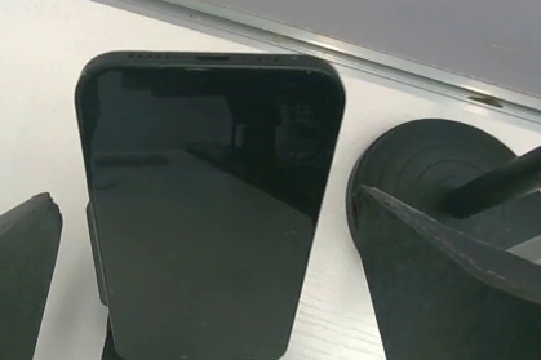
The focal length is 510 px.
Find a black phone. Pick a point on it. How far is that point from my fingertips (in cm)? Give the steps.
Where the fingertips would meet: at (207, 203), depth ~ 14.9 cm
Black phone: at (208, 149), depth ~ 14.5 cm
Forward = object depth - fingertip depth = 14.5 - 14.9 = -0.4 cm
Right of the fingertips ~ 0.0 cm
Down from the fingertips ~ -1.6 cm
Total distance = sqrt(forward**2 + right**2 + down**2) = sqrt((-0.4)**2 + 0.0**2 + (-1.6)**2) = 1.6 cm
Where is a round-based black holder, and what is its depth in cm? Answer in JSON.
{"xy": [424, 159], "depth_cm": 28.8}
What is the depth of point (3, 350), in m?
0.108
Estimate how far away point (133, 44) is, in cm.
33.0
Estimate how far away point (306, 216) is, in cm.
16.3
